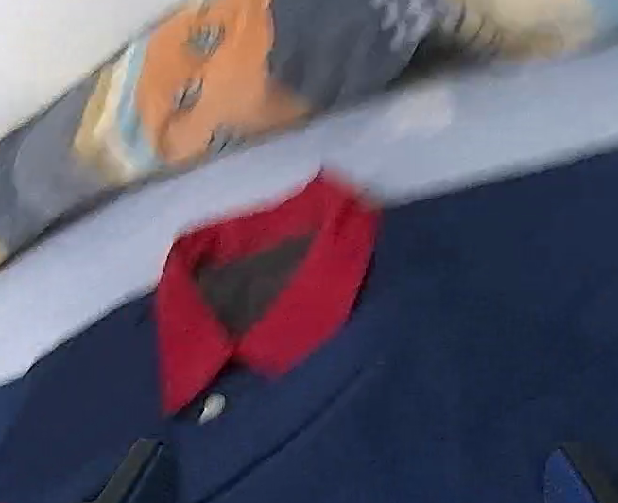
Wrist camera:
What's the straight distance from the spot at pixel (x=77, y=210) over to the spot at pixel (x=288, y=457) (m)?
about 0.536 m
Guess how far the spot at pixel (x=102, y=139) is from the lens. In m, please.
about 0.587 m
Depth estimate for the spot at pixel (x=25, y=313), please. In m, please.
about 0.588 m
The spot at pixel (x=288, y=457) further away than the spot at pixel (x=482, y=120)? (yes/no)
no
